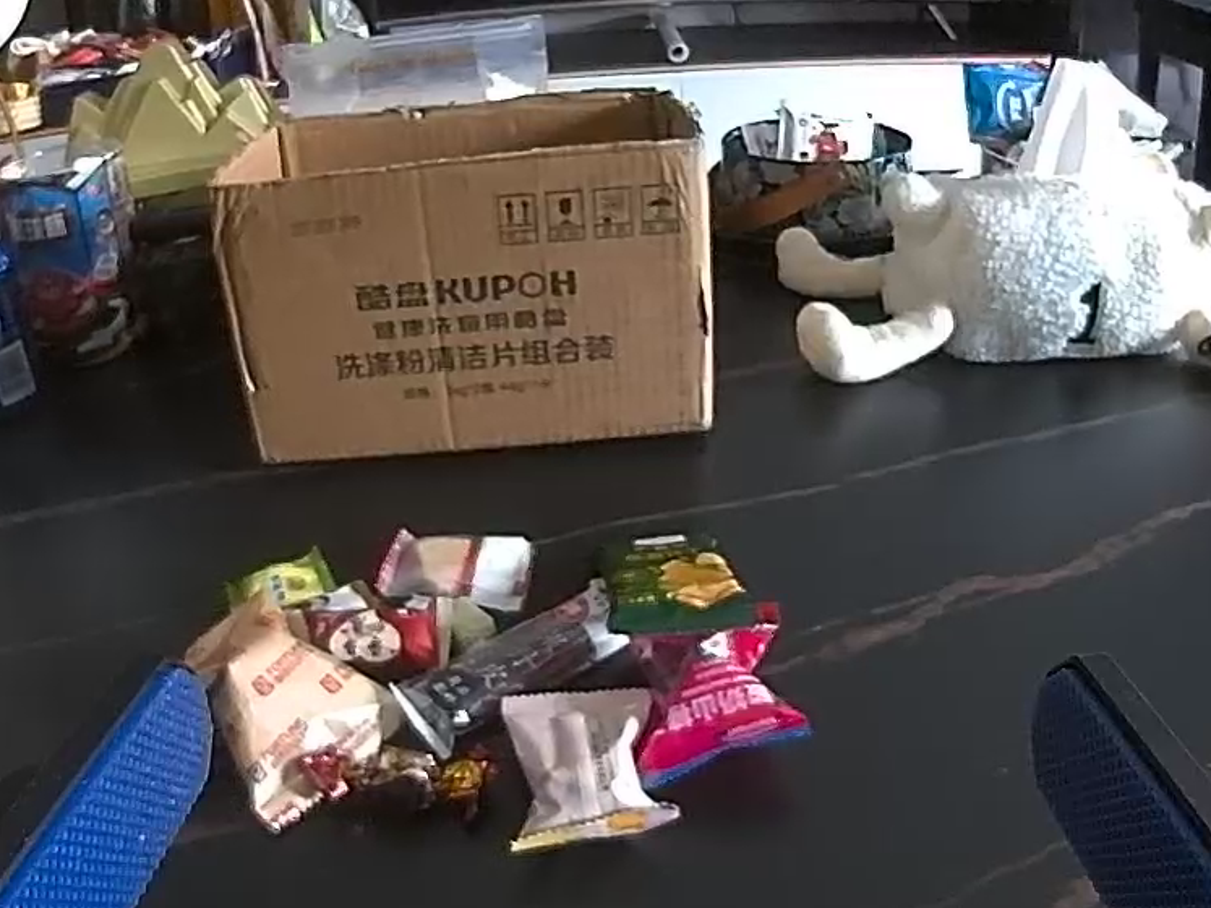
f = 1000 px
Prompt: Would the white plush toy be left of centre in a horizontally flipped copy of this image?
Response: Yes

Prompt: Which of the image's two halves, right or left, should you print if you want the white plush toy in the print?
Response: Right

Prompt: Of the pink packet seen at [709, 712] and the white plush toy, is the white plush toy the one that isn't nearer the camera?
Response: Yes

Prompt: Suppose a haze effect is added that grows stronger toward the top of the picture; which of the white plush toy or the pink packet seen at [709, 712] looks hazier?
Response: The white plush toy

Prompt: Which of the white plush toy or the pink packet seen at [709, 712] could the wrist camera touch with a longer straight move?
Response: The white plush toy

